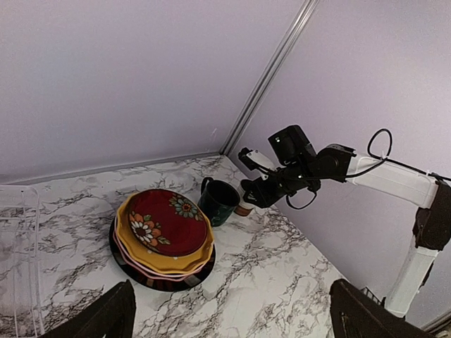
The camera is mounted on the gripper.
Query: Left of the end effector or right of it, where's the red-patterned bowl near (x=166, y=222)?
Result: left
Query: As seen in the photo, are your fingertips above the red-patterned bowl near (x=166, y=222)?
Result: no
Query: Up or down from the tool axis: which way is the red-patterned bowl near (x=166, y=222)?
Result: down
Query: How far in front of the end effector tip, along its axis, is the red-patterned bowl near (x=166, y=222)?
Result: about 30.8 cm
